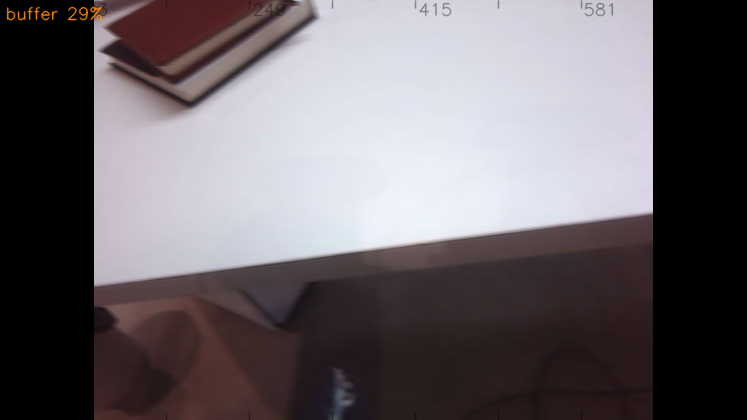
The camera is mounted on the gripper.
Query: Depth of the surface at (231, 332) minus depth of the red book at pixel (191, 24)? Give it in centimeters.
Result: 72.4 cm.
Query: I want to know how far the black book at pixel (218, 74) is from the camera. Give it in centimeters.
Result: 41.1 cm.
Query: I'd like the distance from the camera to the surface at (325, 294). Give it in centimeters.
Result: 113.5 cm.
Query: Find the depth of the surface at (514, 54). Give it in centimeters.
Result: 30.9 cm.
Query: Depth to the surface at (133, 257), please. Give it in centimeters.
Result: 28.1 cm.
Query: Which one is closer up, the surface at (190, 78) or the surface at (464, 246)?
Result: The surface at (464, 246).
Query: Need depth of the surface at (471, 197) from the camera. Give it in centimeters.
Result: 23.3 cm.
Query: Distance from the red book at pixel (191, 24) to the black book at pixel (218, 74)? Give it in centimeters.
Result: 6.2 cm.
